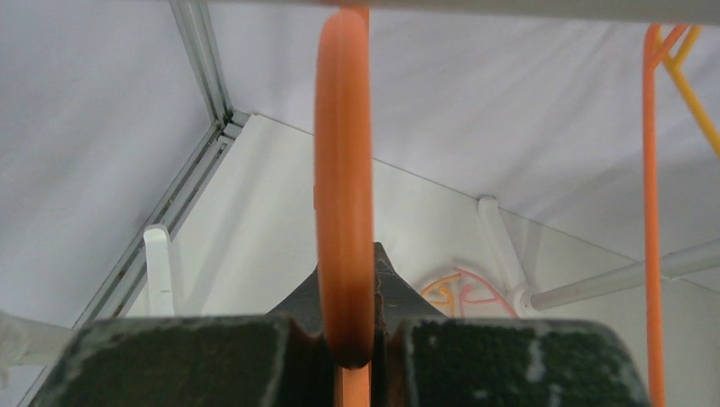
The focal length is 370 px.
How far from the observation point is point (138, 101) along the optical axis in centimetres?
47.0

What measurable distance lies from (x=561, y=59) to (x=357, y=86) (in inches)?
15.80

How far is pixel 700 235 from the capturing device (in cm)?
53.5

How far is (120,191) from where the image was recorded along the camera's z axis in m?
0.500

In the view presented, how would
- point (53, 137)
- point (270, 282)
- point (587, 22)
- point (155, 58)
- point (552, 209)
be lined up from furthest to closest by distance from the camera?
1. point (552, 209)
2. point (270, 282)
3. point (155, 58)
4. point (53, 137)
5. point (587, 22)

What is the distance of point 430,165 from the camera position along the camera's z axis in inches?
23.98

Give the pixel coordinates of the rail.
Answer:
(509, 8)

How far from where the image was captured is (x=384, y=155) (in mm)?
630

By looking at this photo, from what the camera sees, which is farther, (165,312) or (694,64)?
(165,312)

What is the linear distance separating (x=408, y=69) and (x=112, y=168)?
40.1 centimetres

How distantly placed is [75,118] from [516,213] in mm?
645

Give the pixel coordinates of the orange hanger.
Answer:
(344,170)

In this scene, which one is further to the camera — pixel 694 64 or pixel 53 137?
pixel 53 137

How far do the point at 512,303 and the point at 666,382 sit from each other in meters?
0.274

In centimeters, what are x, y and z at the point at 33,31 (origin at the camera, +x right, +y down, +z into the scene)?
(-28.5, -15.0, 31.4)

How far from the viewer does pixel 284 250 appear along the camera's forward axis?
1.848 feet

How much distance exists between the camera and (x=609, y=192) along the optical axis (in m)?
0.522

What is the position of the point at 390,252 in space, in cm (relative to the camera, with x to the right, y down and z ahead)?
(4.7, 7.6, 58.5)

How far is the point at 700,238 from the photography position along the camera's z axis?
0.543 m
